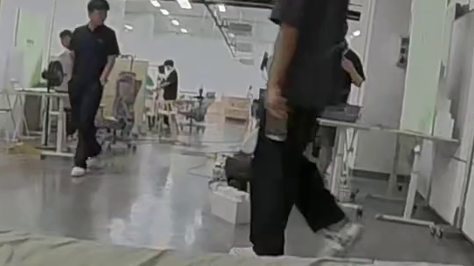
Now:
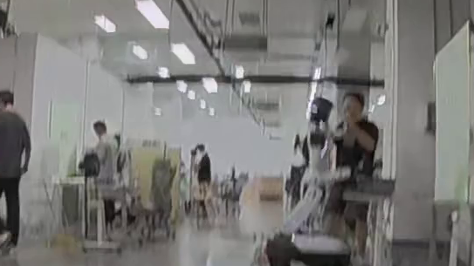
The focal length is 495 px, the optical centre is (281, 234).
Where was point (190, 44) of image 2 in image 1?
out of view
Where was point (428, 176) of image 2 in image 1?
[394, 108]
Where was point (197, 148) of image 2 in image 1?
[165, 64]
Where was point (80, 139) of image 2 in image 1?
[46, 49]
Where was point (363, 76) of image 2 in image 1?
[340, 5]
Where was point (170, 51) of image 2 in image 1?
out of view
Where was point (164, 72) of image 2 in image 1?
out of view
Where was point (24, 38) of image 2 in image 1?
out of view
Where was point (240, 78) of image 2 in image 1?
out of view
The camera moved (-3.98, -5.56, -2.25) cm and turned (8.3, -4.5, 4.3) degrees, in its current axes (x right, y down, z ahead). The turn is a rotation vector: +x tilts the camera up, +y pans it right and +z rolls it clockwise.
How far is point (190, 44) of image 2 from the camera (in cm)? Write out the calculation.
Match in image 1: out of view, so can't triangulate
Depth by eye ≈ 751.4 cm
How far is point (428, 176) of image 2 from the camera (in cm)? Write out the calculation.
Match in image 1: (394, 108)
Lens distortion: too large to triangulate
Depth by eye ≈ 568.5 cm
